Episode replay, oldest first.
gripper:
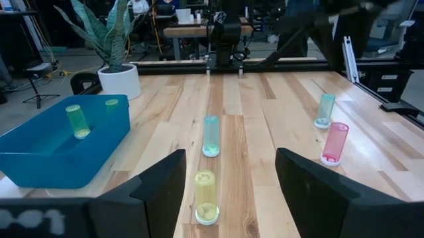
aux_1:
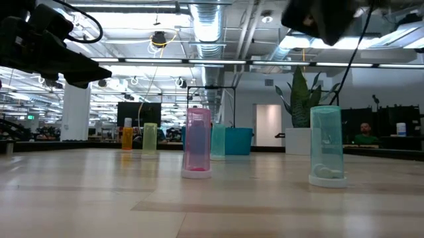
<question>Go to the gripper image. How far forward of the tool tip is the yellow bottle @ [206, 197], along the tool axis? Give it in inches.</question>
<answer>3.5 inches</answer>
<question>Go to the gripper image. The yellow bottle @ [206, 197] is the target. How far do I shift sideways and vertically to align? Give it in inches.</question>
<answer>0.7 inches to the left, then 3.8 inches down</answer>
